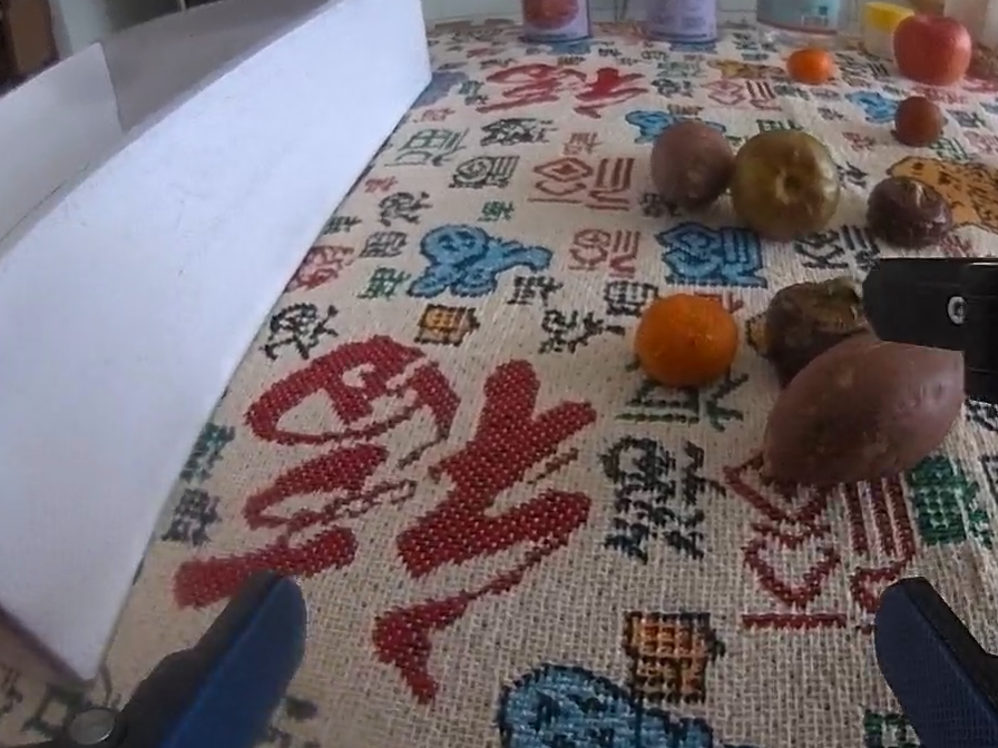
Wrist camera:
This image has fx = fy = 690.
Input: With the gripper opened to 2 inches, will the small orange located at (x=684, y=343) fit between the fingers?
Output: Yes.
